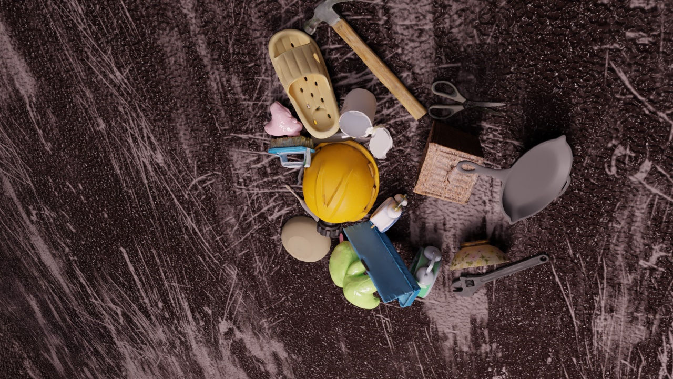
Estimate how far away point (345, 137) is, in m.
1.145
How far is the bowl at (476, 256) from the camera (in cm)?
120.3
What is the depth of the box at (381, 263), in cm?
123.6
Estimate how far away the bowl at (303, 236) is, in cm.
140.6
